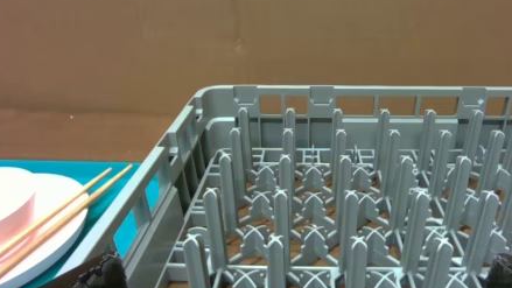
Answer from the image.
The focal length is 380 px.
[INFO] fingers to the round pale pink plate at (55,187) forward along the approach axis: 26.4 centimeters
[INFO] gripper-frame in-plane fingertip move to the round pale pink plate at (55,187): left by 26.5 centimeters; down by 14.4 centimeters
